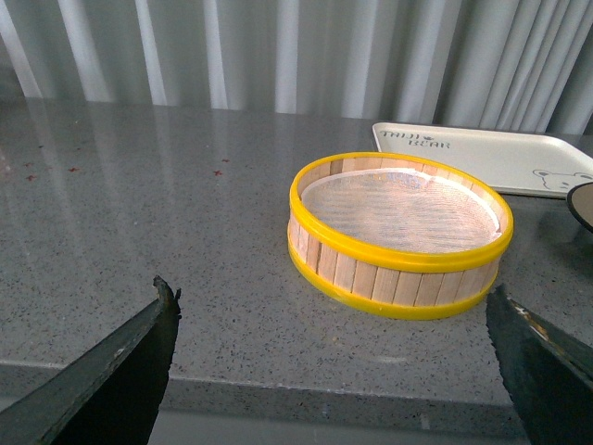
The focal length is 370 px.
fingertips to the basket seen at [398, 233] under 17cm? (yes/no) No.
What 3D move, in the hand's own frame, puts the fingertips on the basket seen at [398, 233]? Right 9.6cm, then down 12.3cm, then forward 24.7cm.
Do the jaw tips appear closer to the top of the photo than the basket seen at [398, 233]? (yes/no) No.
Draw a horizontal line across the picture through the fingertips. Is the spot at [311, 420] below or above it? Below.
